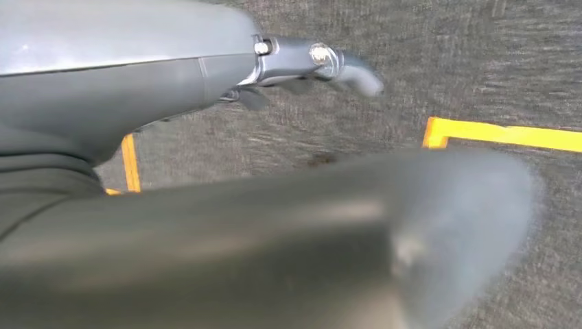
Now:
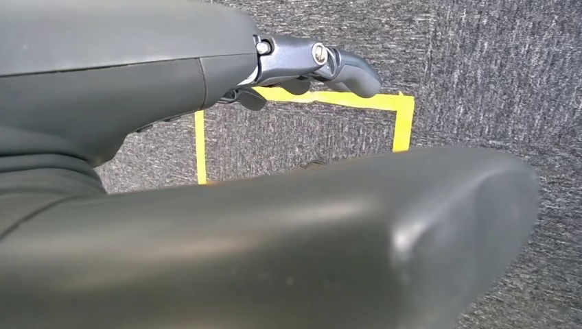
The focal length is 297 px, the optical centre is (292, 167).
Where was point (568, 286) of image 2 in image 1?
out of view
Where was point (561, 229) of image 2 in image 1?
out of view
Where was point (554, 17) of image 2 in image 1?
out of view
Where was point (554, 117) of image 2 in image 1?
out of view
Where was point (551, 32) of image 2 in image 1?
out of view
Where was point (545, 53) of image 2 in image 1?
out of view
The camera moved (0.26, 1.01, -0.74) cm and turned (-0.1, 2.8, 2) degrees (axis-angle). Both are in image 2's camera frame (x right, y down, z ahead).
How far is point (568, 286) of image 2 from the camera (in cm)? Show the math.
In image 1: out of view, so can't triangulate
Depth by eye ≈ 57.8 cm
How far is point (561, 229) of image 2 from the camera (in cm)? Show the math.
In image 1: out of view, so can't triangulate
Depth by eye ≈ 55.8 cm
